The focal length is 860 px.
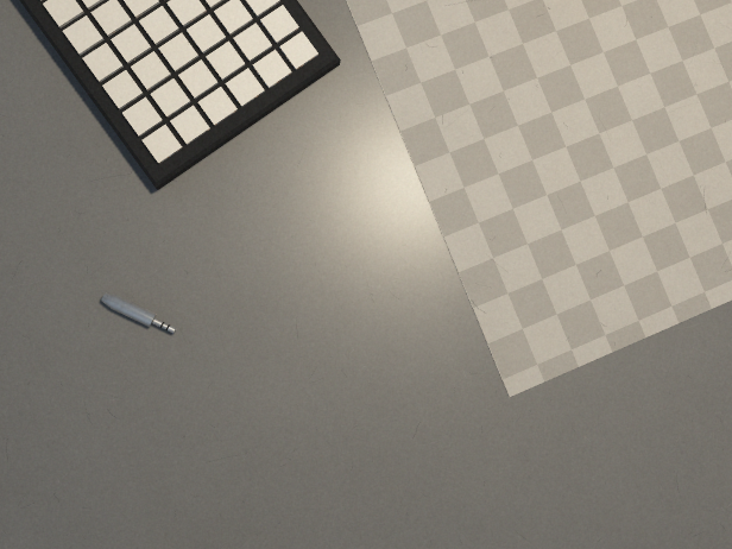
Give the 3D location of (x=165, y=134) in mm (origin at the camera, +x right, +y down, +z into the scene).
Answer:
(-113, -79, 484)

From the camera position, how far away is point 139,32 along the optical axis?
485 mm

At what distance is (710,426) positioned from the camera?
1.724 feet

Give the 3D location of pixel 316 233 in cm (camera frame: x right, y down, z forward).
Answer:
(-2.9, -2.4, 50.7)

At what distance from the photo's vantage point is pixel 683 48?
1.751 ft

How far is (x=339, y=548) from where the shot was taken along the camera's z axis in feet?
1.64

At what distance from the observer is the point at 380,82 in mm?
514

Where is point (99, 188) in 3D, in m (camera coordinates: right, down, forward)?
(-0.154, -0.050, 0.496)

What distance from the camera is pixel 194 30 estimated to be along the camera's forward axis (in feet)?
1.60

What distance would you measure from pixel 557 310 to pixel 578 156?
0.312 ft

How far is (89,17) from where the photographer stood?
1.593 feet

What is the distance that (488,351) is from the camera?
514 millimetres

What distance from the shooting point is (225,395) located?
498mm
